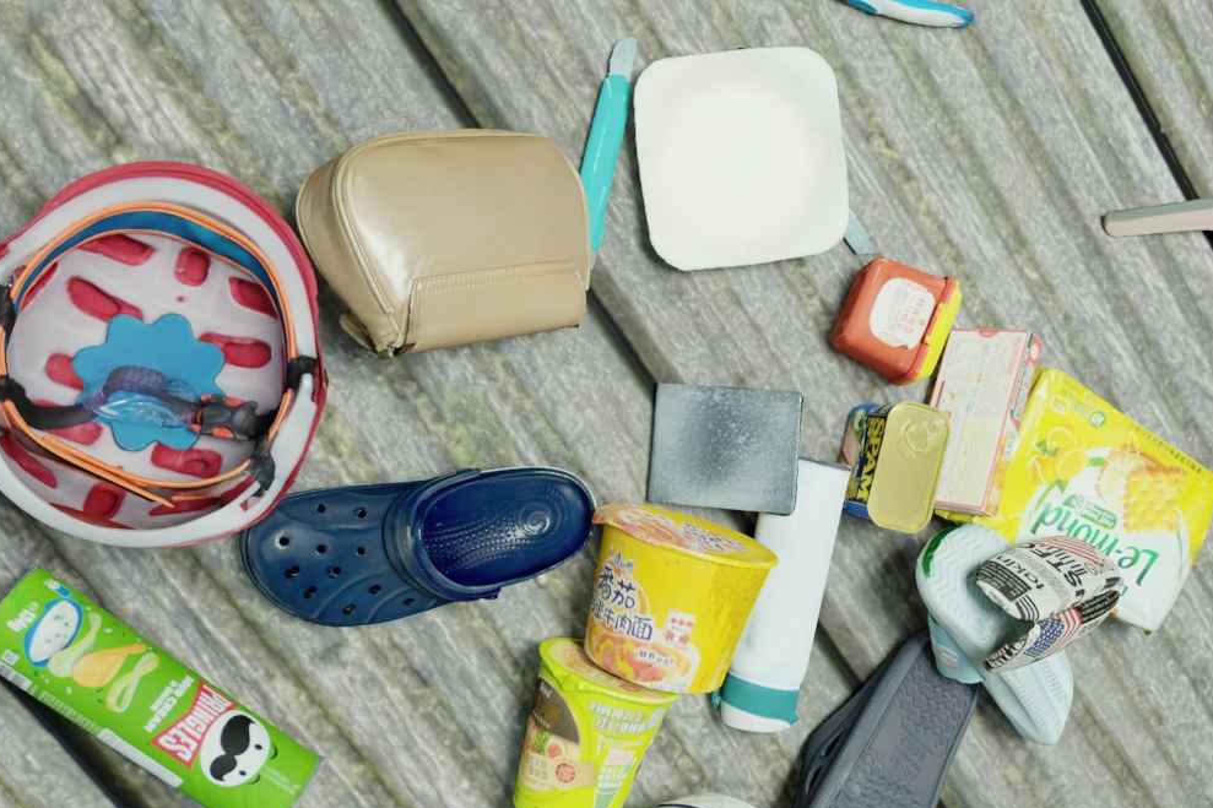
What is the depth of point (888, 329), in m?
0.878
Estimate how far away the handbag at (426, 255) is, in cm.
78.2
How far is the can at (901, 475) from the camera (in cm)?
91.8
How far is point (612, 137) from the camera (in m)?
0.865
